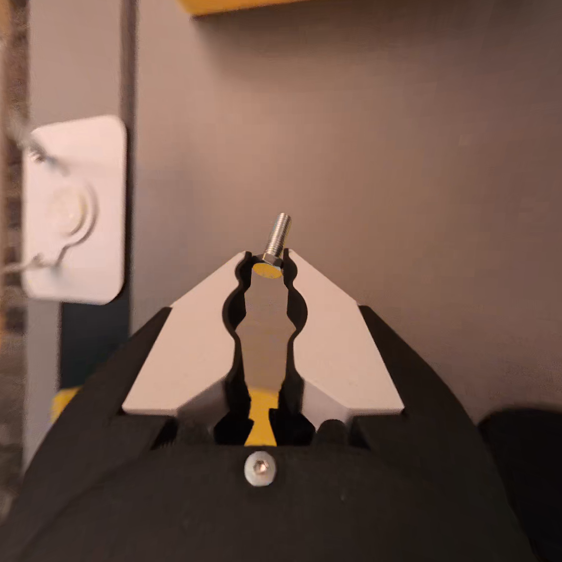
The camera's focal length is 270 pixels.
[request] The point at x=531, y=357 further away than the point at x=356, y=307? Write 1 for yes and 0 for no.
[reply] 1
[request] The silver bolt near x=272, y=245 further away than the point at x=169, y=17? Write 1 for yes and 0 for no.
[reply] 0
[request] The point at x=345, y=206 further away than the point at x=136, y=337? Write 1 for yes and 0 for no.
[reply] 1
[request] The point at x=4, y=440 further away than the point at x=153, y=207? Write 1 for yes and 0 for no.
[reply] 1
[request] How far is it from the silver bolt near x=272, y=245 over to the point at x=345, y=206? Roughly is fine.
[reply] The vector from the silver bolt near x=272, y=245 to the point at x=345, y=206 has a length of 14cm.
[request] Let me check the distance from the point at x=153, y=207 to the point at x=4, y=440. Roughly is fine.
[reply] The 3D distance between the point at x=153, y=207 and the point at x=4, y=440 comes to 202cm.
